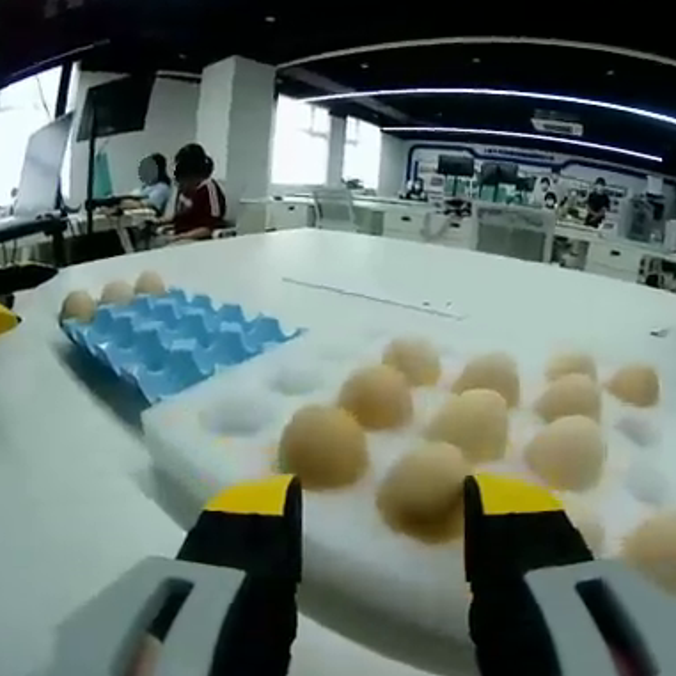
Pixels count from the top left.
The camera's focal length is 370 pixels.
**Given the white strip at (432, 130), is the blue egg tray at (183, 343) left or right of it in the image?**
Left

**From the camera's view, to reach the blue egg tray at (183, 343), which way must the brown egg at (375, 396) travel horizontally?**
Left

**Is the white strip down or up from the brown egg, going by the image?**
Up

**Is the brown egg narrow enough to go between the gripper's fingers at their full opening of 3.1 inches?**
Yes

